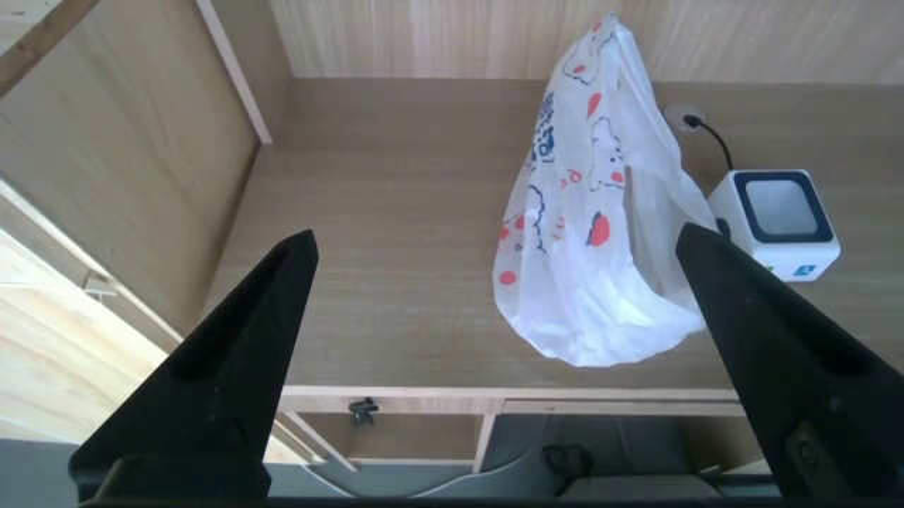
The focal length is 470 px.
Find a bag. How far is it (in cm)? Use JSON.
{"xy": [601, 212], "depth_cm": 38.8}
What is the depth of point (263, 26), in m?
0.593
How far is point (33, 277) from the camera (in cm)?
36.5
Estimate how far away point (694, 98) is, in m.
0.688
